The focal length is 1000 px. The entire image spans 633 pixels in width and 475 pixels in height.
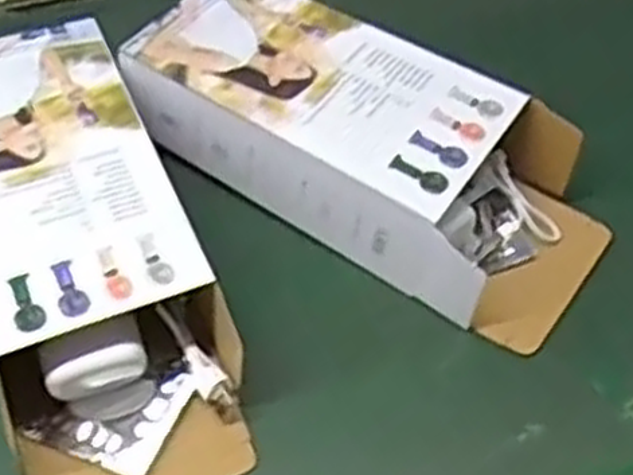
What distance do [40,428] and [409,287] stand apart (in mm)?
184

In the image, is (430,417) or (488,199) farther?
(488,199)

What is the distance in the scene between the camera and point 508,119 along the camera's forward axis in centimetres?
50.6

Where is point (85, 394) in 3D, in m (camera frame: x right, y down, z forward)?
(-0.103, 0.070, 0.452)

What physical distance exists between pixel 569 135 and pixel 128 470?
0.270m

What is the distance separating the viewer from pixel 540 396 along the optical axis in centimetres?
46.3

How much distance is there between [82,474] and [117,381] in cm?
4.4

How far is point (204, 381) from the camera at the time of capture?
45.8cm

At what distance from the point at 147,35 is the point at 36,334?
0.590 ft

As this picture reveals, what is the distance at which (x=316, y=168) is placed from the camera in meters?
0.488

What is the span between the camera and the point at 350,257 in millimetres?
508

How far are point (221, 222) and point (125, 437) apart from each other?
0.127m

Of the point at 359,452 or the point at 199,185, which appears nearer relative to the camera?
the point at 359,452

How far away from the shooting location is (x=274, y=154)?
50.0 cm

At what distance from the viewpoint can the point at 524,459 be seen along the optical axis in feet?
1.444

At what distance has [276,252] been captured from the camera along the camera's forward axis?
50.8 centimetres

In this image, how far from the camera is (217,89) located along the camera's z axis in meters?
0.508

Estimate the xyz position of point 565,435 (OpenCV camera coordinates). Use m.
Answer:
(0.113, 0.089, 0.449)

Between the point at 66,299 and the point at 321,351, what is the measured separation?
0.119 m

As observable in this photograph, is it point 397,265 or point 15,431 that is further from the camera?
point 397,265

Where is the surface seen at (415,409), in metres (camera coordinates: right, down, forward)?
(0.045, 0.077, 0.448)
